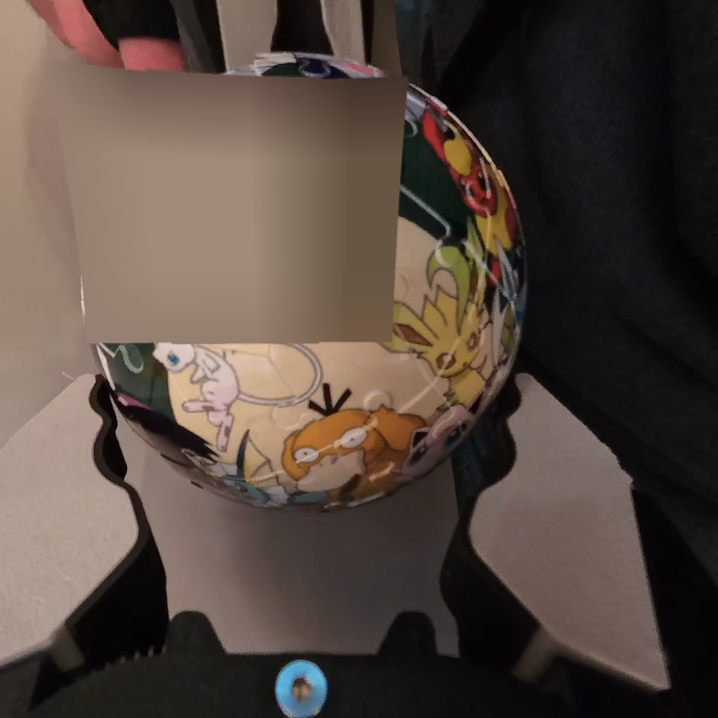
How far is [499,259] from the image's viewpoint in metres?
0.102

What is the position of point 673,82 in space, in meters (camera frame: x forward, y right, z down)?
(0.144, 0.088, -0.077)

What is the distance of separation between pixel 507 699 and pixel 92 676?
0.158 ft

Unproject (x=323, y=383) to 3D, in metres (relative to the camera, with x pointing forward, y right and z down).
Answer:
(0.085, -0.008, 0.006)

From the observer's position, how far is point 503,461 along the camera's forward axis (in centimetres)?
9.4

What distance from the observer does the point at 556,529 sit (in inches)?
2.95

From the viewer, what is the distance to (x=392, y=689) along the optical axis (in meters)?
0.046

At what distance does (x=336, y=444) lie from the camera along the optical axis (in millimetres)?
89

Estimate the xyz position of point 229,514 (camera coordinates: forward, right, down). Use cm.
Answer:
(18.3, -6.2, 7.4)

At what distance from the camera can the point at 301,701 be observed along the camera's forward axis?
0.047m

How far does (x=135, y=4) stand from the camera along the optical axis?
12.3 cm

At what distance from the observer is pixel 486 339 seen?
0.327 ft

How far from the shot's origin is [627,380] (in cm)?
18.7

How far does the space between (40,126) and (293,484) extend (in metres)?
0.208
